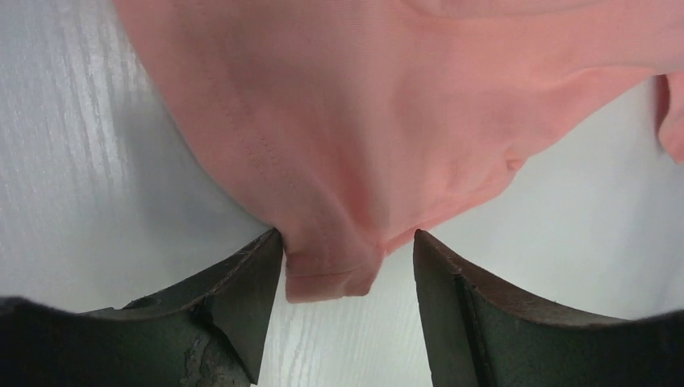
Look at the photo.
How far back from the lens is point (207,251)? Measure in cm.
Looks like 14.1 centimetres.
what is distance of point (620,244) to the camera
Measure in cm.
28.4 centimetres or so.
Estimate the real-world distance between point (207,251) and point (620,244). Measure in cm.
roughly 31.6 centimetres
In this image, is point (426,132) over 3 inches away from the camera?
yes
